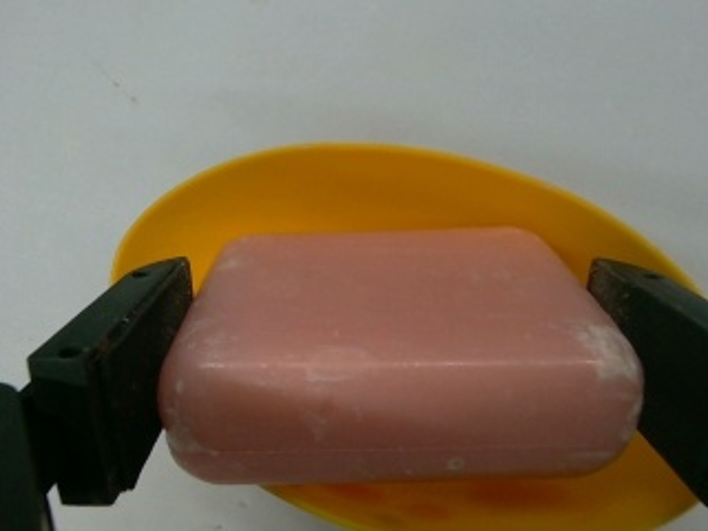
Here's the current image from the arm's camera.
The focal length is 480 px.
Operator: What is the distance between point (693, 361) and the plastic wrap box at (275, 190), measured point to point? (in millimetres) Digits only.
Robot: Not in view
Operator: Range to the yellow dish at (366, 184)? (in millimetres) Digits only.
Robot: 117
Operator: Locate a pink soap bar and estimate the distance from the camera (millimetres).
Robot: (399, 350), 69 mm
